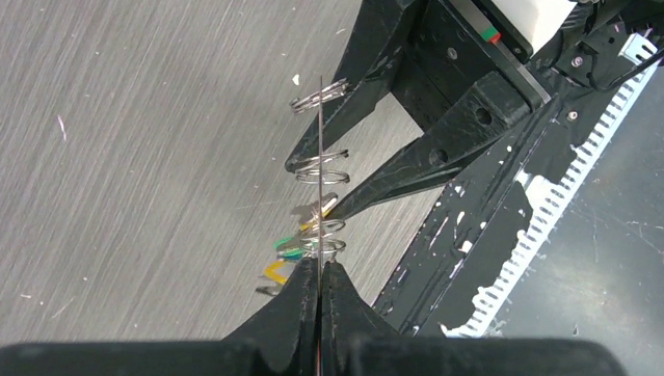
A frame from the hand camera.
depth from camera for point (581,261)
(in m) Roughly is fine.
0.50 m
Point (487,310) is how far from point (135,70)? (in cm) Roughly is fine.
45 cm
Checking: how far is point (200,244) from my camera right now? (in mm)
476 mm
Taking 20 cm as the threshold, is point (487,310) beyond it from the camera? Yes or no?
yes
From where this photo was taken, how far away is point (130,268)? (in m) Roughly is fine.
0.47 m
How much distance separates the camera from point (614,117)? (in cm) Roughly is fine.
48 cm
